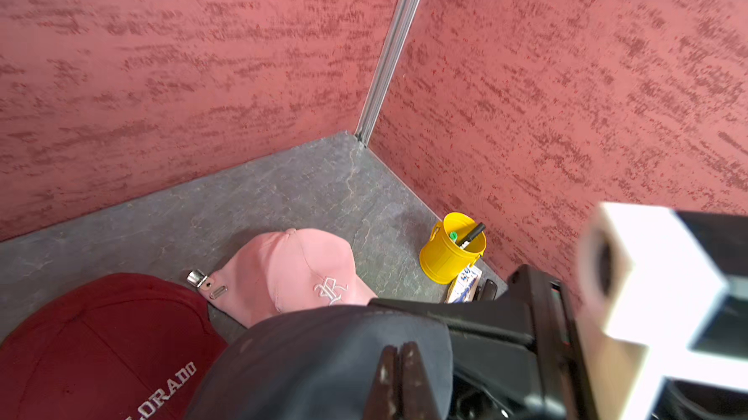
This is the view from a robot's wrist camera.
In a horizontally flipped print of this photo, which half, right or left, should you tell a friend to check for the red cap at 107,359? right
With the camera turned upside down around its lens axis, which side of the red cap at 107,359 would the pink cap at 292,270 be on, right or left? left
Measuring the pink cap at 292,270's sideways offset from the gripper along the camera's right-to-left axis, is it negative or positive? positive
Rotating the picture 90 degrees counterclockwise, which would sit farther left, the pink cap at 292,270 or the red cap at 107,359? the pink cap
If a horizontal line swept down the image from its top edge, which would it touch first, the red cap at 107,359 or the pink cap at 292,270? the pink cap
